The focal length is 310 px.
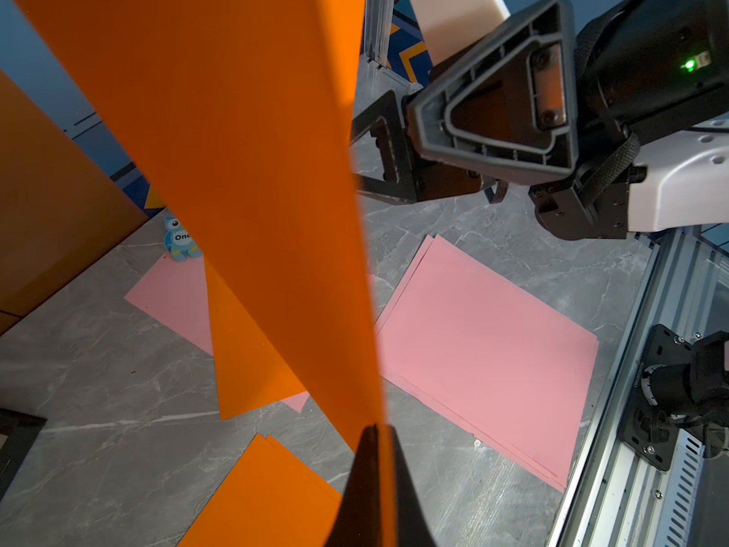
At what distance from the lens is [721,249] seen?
543 millimetres

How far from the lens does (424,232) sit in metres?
0.525

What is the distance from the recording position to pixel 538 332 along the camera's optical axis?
18.50 inches

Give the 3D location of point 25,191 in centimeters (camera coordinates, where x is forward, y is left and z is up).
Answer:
(37.4, 38.9, 8.9)

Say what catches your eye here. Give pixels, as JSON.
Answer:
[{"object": "raised orange sheet", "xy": [247, 165]}]

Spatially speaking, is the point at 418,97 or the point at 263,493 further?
the point at 263,493

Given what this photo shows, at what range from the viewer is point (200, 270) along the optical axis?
476mm

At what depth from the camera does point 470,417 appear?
420mm

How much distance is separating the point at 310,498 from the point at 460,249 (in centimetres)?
39.8

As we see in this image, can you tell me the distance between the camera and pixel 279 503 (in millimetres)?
374

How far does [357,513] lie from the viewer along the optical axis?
65 mm

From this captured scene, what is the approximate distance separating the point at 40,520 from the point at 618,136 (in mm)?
625

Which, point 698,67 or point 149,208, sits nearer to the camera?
point 698,67

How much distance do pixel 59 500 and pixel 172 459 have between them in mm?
116

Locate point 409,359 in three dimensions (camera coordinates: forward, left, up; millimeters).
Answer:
(443, -67, -117)

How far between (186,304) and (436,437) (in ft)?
1.281

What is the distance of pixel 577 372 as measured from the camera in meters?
0.451

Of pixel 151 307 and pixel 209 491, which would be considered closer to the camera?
pixel 209 491
